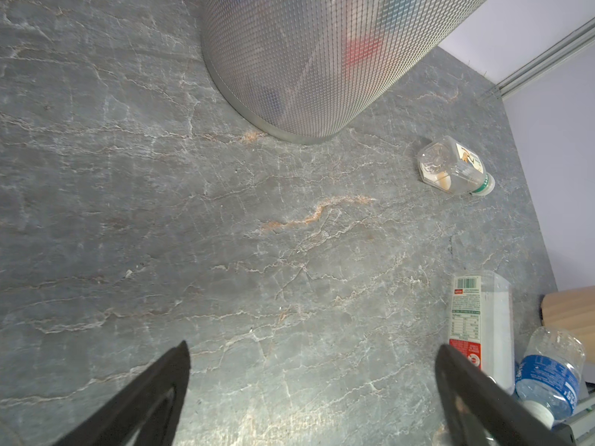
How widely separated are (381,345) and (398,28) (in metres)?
0.292

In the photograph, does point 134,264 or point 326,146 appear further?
point 326,146

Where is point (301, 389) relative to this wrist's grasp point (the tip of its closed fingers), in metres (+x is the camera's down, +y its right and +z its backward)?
(0.100, 0.001, -0.149)

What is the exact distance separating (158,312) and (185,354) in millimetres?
135

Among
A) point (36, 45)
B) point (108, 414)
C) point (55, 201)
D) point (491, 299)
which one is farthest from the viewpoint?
point (491, 299)

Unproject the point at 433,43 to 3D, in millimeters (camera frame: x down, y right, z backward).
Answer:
(-143, 115, -207)

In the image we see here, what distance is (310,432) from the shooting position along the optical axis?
23.7cm

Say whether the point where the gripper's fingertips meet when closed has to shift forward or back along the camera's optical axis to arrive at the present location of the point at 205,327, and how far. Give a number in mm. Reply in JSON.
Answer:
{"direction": "forward", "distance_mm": 127}

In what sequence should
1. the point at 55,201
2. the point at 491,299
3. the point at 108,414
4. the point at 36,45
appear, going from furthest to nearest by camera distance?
1. the point at 491,299
2. the point at 36,45
3. the point at 55,201
4. the point at 108,414

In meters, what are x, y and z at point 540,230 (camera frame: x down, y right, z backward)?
(0.017, 0.568, -0.570)

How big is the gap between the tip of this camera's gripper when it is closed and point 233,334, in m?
0.154

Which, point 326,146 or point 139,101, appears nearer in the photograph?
point 139,101

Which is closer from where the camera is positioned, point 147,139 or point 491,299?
point 147,139

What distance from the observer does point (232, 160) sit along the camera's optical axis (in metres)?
0.273

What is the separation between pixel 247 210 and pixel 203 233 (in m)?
0.049

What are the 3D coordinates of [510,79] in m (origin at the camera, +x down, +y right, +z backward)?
(-0.388, 0.614, -0.699)

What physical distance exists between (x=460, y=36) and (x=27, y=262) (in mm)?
843

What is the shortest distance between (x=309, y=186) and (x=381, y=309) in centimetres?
16.6

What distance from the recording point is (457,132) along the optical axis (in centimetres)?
50.9

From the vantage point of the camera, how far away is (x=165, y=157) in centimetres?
24.3

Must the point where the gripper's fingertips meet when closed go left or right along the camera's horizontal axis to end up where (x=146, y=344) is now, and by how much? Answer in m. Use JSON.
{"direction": "left", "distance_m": 0.120}

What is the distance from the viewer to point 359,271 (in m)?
0.308

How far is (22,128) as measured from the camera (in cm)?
20.3

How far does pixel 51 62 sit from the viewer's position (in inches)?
8.77

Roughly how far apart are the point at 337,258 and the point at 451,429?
0.709ft

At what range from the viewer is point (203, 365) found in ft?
0.703

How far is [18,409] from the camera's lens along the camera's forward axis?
0.167 metres
